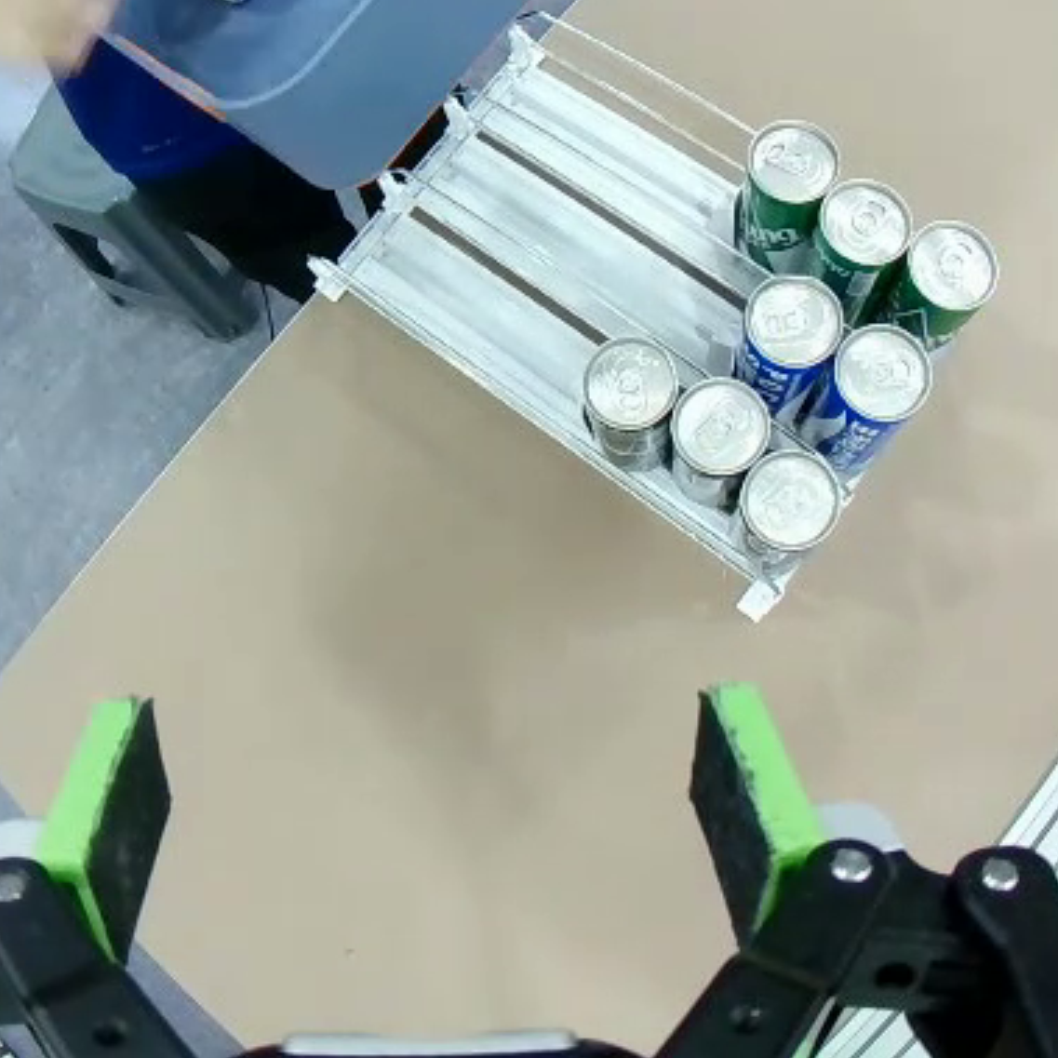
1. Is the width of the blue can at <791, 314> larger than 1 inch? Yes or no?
yes
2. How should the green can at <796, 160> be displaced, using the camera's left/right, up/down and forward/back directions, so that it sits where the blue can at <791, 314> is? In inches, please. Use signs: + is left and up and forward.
(0.6, -3.4, -0.9)
